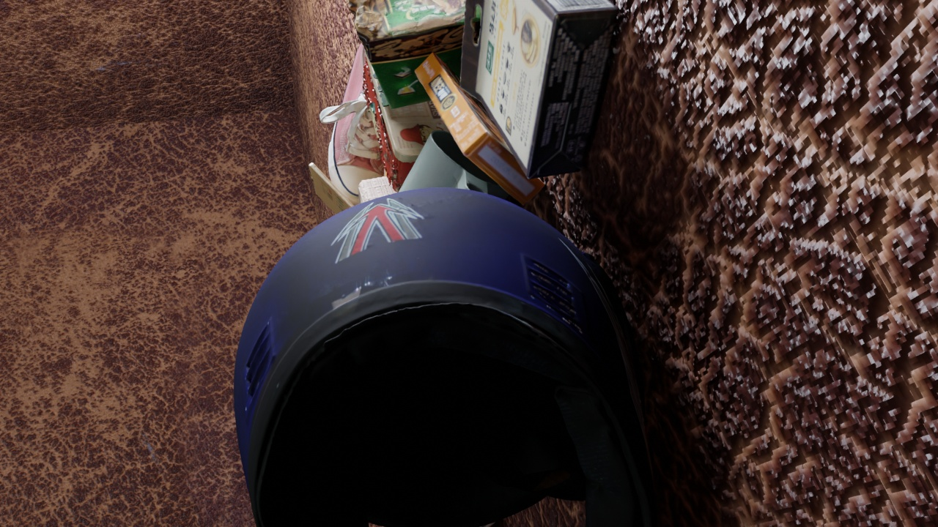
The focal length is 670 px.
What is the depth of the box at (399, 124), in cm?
71.8
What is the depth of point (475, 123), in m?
0.54
